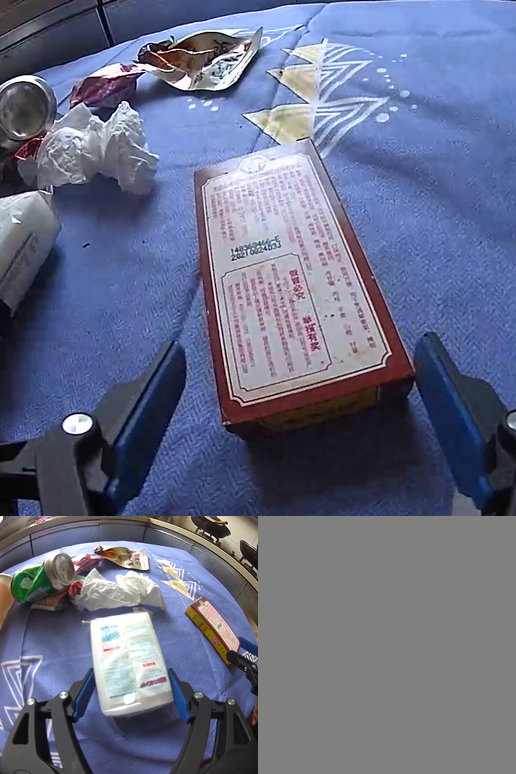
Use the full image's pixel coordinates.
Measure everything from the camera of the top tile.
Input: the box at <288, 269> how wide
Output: About 0.056 meters across.
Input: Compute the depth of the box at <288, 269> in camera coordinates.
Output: It's 0.135 meters away.
